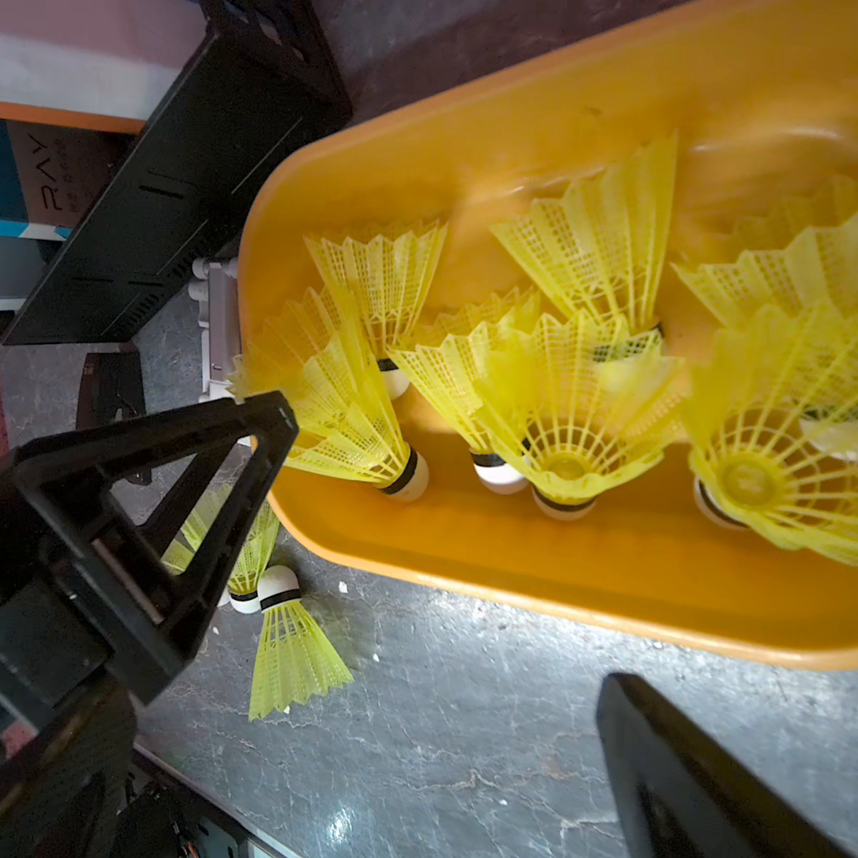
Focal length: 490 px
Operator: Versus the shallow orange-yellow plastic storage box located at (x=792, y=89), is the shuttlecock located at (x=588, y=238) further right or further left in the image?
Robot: left
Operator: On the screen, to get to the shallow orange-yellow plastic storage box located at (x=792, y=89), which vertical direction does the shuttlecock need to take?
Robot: up
